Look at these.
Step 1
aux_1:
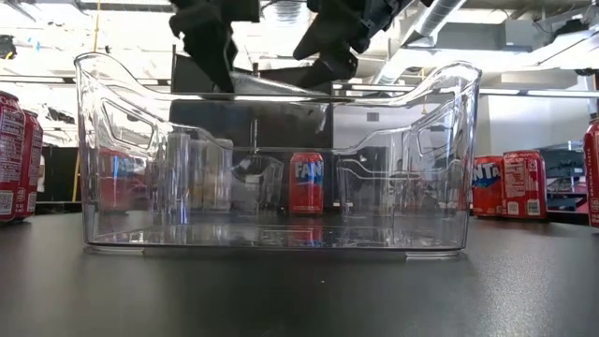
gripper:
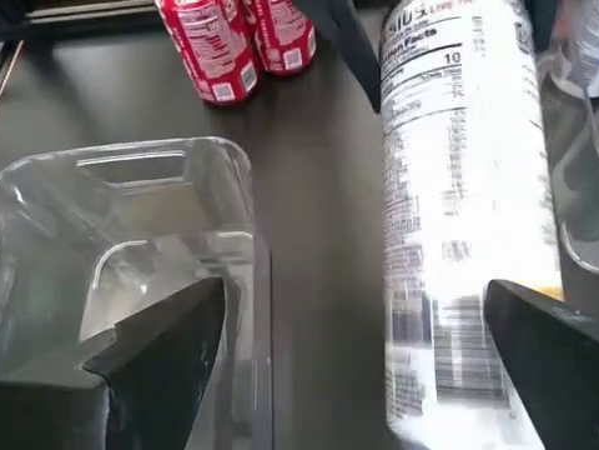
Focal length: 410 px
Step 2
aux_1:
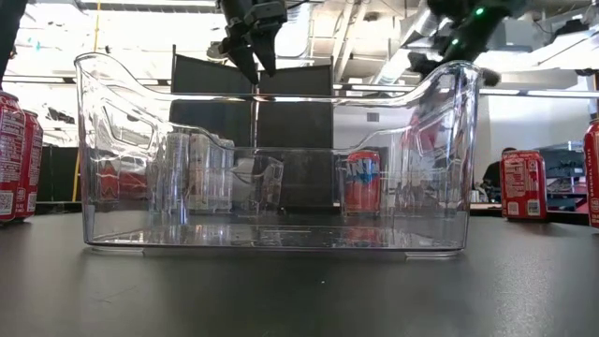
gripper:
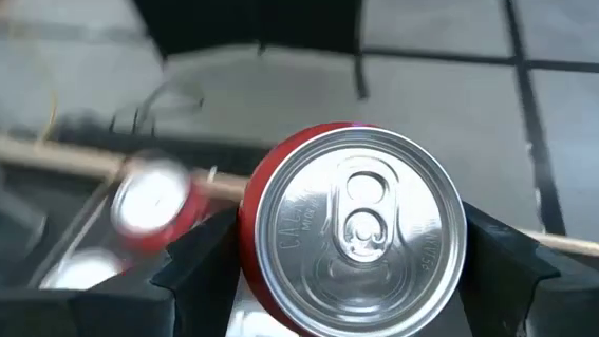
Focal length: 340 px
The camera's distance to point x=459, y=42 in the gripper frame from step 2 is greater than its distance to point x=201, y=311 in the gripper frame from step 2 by 158.3 cm.
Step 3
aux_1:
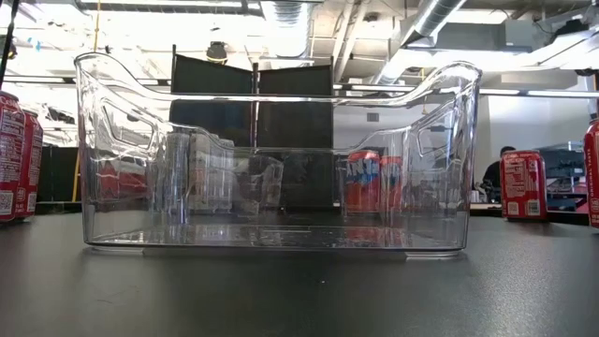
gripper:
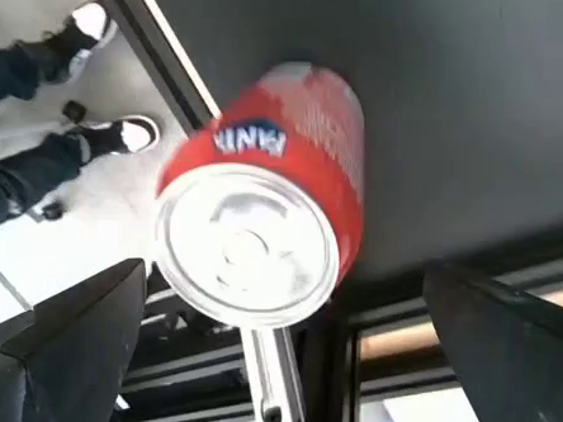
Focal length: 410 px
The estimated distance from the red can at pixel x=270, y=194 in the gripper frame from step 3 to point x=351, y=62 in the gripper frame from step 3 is 12.5 cm.
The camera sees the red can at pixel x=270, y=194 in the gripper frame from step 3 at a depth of 10.4 cm.
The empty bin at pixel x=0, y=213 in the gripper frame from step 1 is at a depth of 26.3 cm.
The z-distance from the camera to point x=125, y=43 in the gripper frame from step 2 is 181.3 cm.
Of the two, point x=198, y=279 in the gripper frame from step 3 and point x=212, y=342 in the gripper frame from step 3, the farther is point x=212, y=342 in the gripper frame from step 3.
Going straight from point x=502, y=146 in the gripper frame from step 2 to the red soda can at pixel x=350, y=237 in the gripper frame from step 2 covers 142.1 cm.
